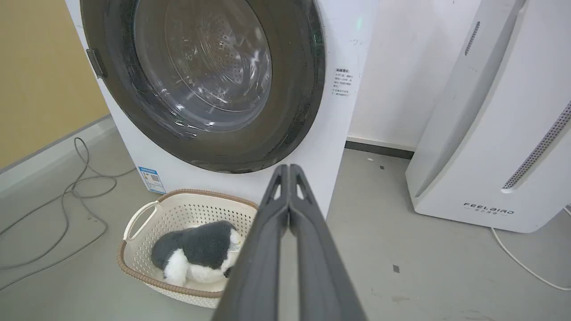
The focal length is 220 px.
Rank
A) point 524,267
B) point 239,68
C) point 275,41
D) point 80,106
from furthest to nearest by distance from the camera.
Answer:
point 80,106, point 524,267, point 239,68, point 275,41

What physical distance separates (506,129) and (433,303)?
17.89 inches

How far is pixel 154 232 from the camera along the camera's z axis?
0.547 metres

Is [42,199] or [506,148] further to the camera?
[42,199]

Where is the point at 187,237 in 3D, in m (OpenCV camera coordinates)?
(-0.233, 0.187, 0.516)

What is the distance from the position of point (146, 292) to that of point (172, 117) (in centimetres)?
43.6

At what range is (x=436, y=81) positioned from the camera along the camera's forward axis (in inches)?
30.47

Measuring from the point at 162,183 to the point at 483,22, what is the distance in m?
0.968

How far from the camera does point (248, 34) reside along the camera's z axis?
400mm

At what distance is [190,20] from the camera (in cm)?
42.1

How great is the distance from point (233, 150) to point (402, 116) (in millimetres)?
722

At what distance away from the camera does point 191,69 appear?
49.0 centimetres

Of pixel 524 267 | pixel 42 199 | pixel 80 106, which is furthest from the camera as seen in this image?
pixel 80 106

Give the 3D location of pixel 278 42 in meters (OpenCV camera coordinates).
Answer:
(-0.011, -0.185, 0.347)

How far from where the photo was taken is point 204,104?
0.528m

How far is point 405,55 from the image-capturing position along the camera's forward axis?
754 millimetres

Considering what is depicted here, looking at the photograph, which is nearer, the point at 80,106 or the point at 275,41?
the point at 275,41

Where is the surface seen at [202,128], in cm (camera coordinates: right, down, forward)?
(-19.8, -7.3, 52.1)

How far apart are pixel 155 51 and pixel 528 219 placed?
3.657 ft

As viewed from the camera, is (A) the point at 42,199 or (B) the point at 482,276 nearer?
(B) the point at 482,276

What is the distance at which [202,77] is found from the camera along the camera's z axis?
493 millimetres

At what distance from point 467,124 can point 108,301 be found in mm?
990

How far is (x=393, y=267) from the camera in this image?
601 mm
